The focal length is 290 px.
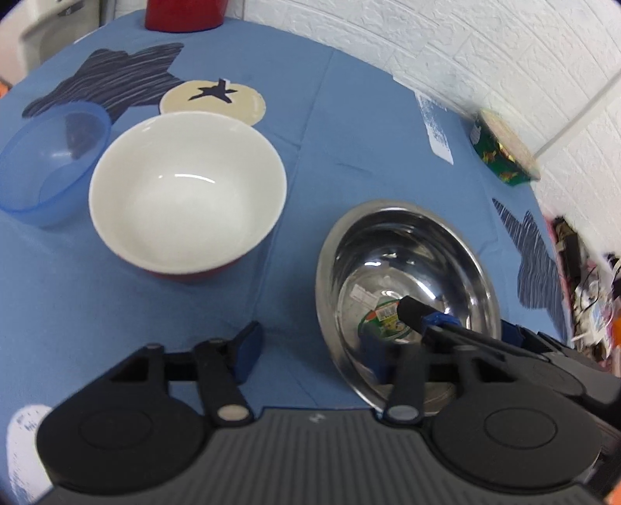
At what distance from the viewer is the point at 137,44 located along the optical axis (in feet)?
0.832

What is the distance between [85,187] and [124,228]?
0.080m

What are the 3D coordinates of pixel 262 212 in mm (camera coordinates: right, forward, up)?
(-31, 152, 24)

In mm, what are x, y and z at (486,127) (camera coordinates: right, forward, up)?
(269, 378, 212)

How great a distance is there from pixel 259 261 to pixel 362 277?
0.242 ft

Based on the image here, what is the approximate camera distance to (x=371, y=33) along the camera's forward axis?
380 mm

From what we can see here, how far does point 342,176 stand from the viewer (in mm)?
256

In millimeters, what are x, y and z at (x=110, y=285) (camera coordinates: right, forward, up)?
(-130, 144, -17)

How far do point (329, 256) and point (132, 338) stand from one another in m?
0.124

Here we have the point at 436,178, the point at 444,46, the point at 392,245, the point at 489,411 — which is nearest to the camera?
the point at 489,411

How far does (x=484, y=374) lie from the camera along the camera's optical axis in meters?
0.077

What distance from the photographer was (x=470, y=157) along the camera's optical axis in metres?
0.397

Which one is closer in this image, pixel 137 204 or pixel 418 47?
pixel 137 204

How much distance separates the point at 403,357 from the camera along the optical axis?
94 mm

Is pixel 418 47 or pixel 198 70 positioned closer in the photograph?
pixel 198 70

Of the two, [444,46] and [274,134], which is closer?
[274,134]

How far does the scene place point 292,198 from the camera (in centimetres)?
22.3

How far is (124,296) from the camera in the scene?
14.5 cm

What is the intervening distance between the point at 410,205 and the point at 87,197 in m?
0.238

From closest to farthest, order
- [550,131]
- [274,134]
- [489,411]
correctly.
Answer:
1. [489,411]
2. [274,134]
3. [550,131]

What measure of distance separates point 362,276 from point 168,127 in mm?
166

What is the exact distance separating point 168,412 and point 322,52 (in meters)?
0.498

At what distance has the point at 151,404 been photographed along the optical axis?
5.4cm
